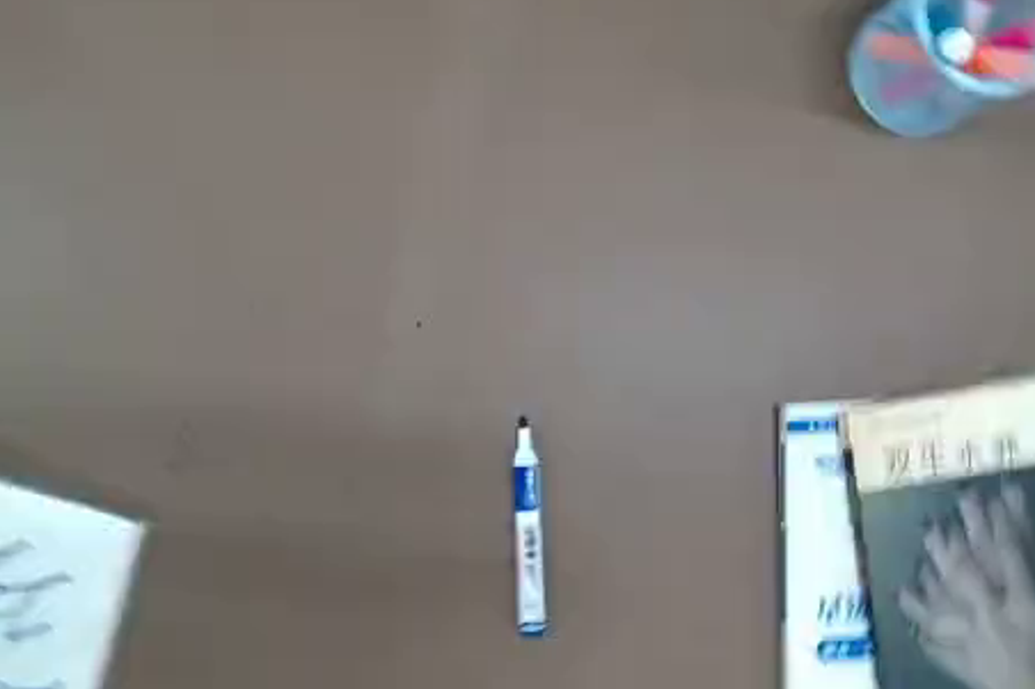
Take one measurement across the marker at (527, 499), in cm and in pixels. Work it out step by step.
Physical span ≈ 13.4 cm
Edges: (526, 419), (531, 635)
Apparent span = √((531 − 526)² + (635 − 419)²) = 216 px
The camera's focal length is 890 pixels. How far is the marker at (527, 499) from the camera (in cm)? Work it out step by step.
Distance = focal length × physical span / apparent span = 890 × 13.4 / 216 = 55.2 cm
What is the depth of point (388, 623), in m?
0.557
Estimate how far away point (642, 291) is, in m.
0.552
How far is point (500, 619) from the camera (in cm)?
56.0
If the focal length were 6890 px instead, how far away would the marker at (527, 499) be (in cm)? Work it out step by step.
Distance = focal length × physical span / apparent span = 6890 × 13.4 / 216 = 427.4 cm
